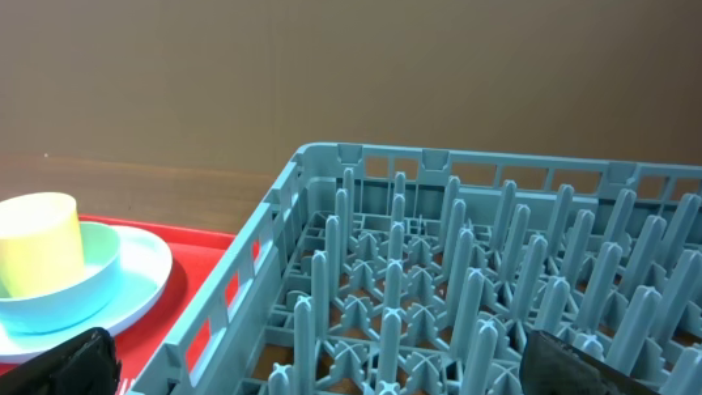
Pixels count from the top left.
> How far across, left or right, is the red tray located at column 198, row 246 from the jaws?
0.135m left
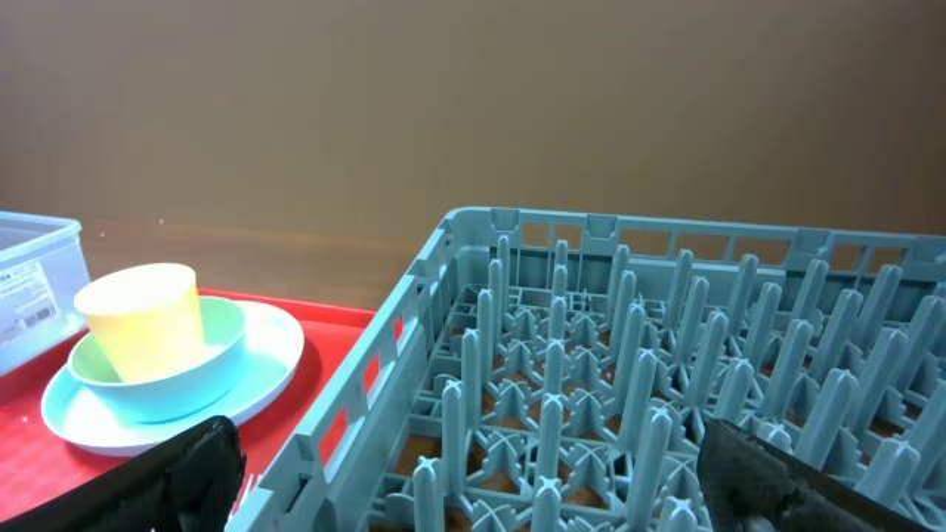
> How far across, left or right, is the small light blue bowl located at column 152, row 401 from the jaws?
0.213m left
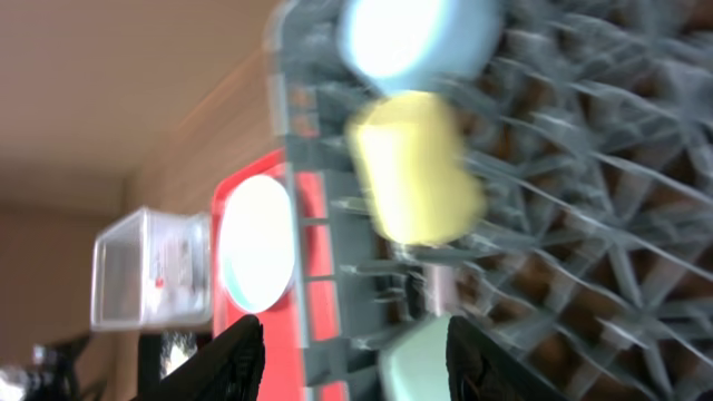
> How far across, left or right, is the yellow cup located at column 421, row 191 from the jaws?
0.042m right
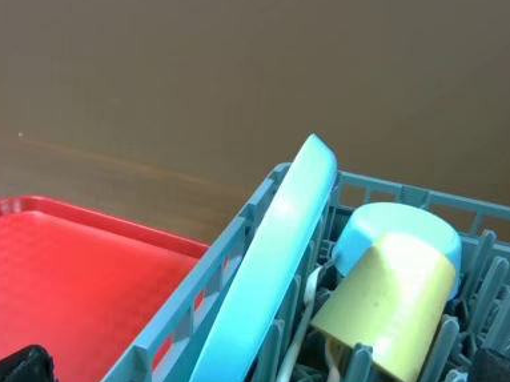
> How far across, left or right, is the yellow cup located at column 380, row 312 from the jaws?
0.072m right
